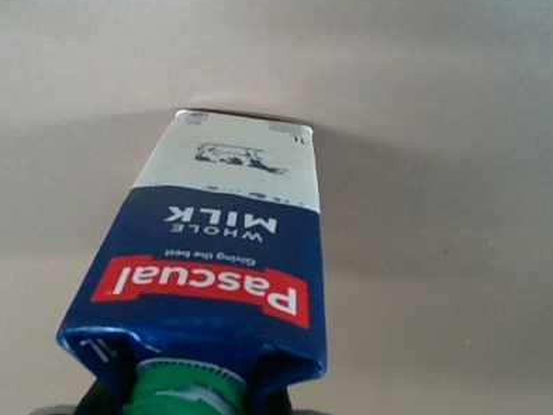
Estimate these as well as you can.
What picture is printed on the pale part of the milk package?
A drawing of a cow is printed on the pale part.

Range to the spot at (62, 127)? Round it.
Approx. 30 centimetres.

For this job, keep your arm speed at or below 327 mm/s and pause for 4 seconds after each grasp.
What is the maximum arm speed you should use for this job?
The maximum arm speed is 327 mm/s.

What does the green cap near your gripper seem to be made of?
Plastic

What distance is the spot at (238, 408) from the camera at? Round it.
Approx. 13 centimetres.

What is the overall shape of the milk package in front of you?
A tall rectangular box

